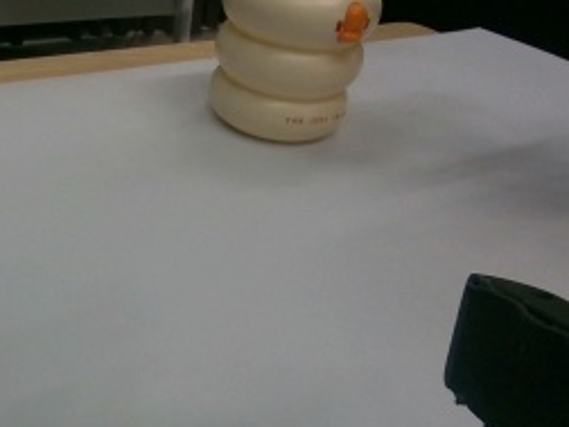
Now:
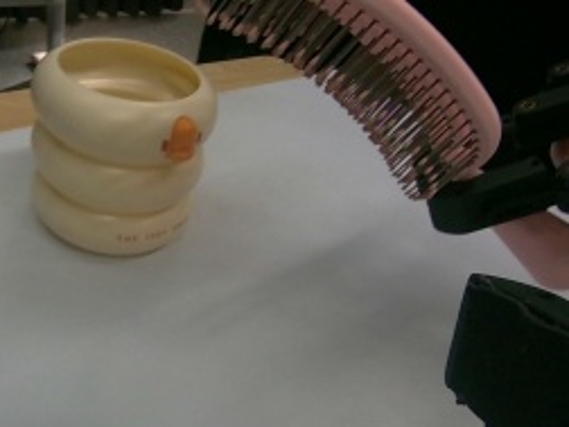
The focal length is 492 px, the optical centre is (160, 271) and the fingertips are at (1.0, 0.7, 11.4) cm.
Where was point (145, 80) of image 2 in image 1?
out of view
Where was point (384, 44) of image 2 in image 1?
out of view
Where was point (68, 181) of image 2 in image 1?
[248, 70]
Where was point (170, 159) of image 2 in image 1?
[340, 42]
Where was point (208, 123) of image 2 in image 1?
[376, 11]
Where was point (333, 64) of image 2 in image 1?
out of view
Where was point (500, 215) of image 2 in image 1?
out of view
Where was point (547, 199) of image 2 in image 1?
out of view
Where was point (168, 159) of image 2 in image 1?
[338, 43]
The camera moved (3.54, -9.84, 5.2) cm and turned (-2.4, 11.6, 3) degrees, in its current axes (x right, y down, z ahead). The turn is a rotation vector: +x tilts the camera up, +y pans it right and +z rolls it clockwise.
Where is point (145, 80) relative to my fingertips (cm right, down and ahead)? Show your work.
In image 1: out of view, so can't triangulate
Depth by eye ~ 30.5 cm
Right of the camera = (x - centre x) * depth / focal length = (145 - 160) * 30.5 / 492 = -0.9 cm
Down from the camera = (y - centre y) * depth / focal length = (80 - 271) * 30.5 / 492 = -11.8 cm
From the fingertips = (right, down, depth) - fingertips = (-0.9, -11.8, 30.5) - (1.0, 0.7, 11.4) = (-1.9, -12.5, 19.1) cm
Is that point where the fingertips would close? no
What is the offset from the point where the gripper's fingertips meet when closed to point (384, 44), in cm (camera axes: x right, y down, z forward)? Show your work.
In image 1: out of view, so can't triangulate
Depth by eye ~ 13.8 cm
Right of the camera ~ 6.4 cm
Down from the camera ~ -6.5 cm
From the fingertips = (right, down, depth) - fingertips = (6.4, -6.5, 13.8) - (1.0, 0.7, 11.4) = (5.4, -7.2, 2.4) cm
Is that point where the fingertips would close? no
